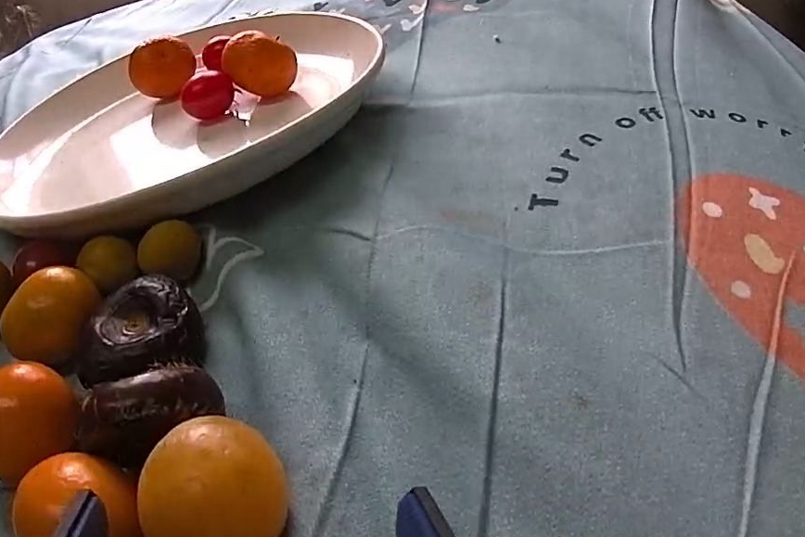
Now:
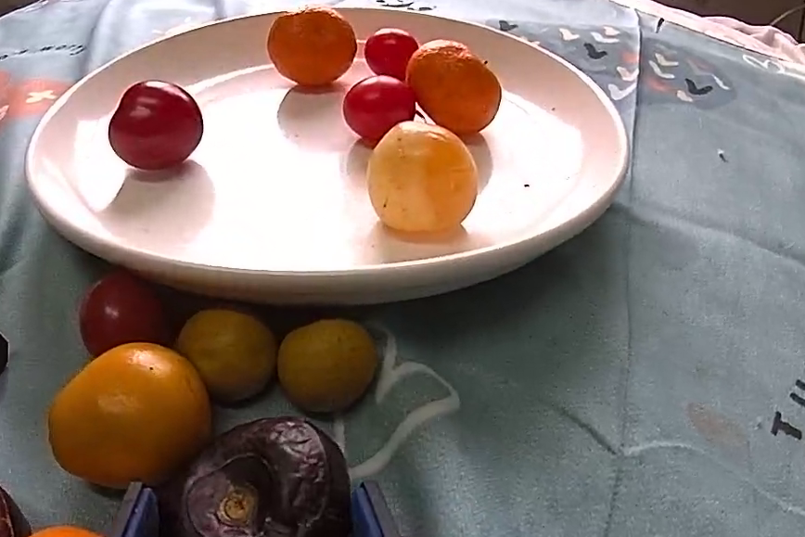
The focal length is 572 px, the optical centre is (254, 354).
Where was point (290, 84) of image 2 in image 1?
[154, 101]
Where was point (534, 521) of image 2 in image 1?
[314, 300]
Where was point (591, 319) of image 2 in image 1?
[362, 178]
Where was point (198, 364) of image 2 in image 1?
[87, 271]
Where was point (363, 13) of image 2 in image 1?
[205, 31]
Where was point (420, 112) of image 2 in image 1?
[238, 89]
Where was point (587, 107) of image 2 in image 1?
[358, 40]
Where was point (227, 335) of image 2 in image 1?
[101, 250]
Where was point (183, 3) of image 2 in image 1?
[74, 63]
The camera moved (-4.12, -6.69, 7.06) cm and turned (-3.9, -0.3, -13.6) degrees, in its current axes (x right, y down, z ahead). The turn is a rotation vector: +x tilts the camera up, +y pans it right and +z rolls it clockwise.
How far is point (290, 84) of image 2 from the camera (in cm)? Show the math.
Match in image 1: (154, 101)
Lens distortion: too large to triangulate
Depth by eye ≈ 28.6 cm
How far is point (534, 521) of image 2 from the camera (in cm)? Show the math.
Match in image 1: (314, 300)
Lens distortion: too large to triangulate
Depth by eye ≈ 12.3 cm
